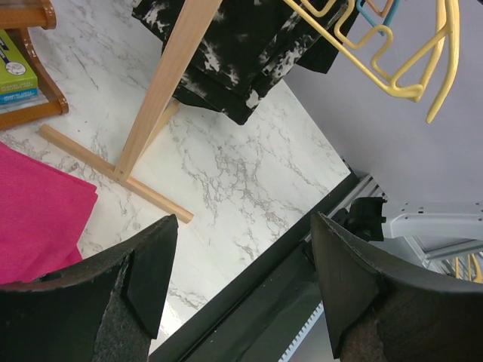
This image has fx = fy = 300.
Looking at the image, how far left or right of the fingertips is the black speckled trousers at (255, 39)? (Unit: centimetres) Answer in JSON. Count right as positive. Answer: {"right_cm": 1.6}
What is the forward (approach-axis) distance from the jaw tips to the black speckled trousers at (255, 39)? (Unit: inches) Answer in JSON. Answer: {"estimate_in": 13.2}
